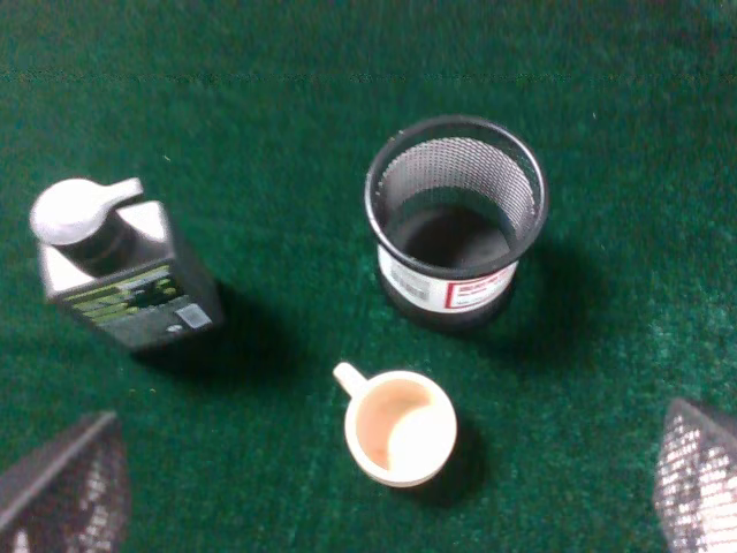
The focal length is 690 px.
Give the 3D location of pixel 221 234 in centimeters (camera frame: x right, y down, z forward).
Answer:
(-9.3, -3.0, 44.8)

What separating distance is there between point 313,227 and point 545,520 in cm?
22.0

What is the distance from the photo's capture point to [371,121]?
0.475 metres

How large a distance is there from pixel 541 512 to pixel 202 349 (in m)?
0.214

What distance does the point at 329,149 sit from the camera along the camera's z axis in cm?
46.9

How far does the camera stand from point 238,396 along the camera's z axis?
0.407 meters

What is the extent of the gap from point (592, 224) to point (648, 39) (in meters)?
0.153

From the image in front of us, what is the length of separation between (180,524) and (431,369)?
0.535ft

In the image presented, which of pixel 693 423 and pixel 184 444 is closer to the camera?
pixel 693 423

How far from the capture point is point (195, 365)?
0.415m

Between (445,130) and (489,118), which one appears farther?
(489,118)

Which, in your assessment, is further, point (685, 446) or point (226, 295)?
point (226, 295)

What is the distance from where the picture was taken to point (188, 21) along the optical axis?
0.519 meters

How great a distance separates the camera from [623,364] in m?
0.400

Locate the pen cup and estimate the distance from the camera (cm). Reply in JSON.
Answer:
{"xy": [456, 224], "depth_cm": 43.2}

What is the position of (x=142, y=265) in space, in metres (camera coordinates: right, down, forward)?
(-0.106, -0.007, 0.329)

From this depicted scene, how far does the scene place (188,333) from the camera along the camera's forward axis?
1.362ft

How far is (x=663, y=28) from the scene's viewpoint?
1.612ft
